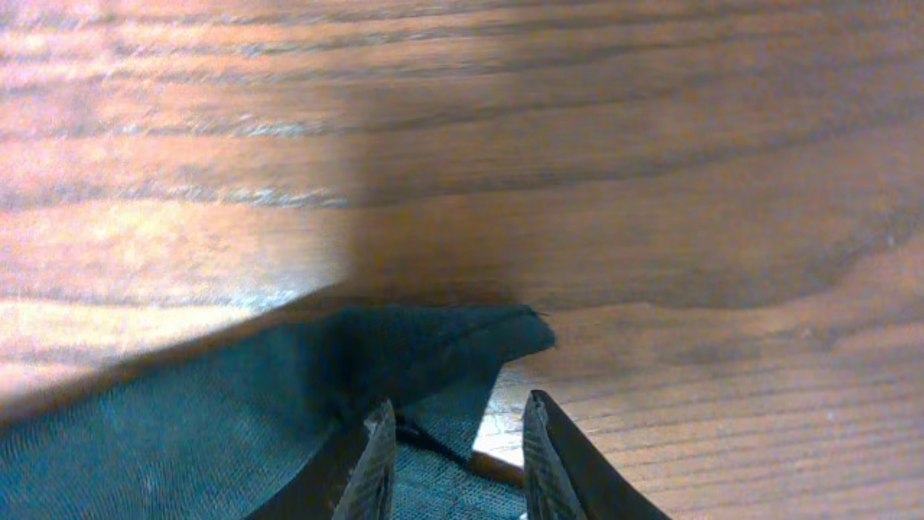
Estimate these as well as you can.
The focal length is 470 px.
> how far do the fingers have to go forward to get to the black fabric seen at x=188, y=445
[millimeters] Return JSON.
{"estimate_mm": 10}
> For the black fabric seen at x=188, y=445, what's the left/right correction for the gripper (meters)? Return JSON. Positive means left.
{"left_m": 0.064}
